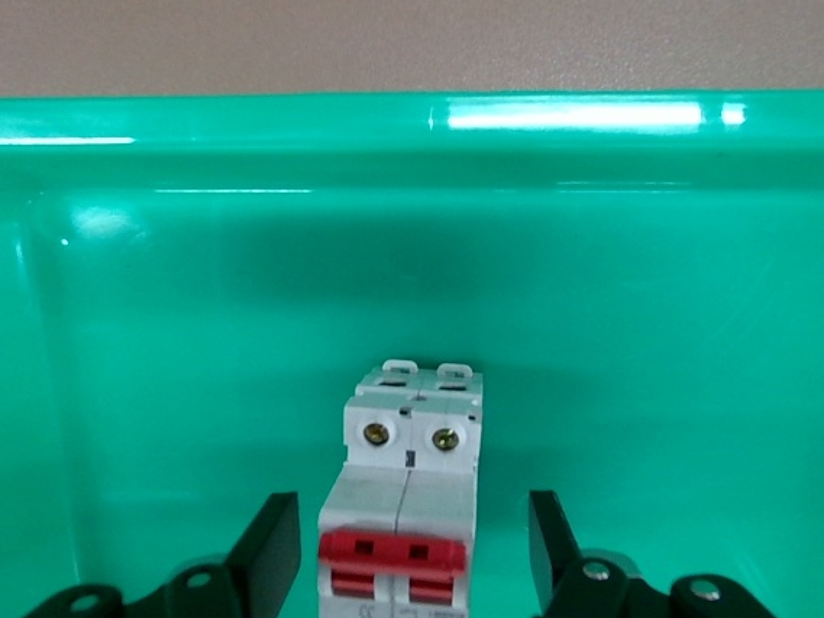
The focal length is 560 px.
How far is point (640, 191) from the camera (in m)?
0.167
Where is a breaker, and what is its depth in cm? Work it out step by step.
Pixel: (396, 524)
Edges: (324, 505), (476, 514)
Apparent size = √((476 − 324)² + (514 − 505)²) = 152 px
Actual size ≈ 3.5 cm
Depth = focal length × actual size / apparent size = 560 × 3.5 / 152 = 12.9 cm
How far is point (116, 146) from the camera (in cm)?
14.7
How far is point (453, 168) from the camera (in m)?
0.160
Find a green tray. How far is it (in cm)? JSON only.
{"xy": [669, 272], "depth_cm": 17.2}
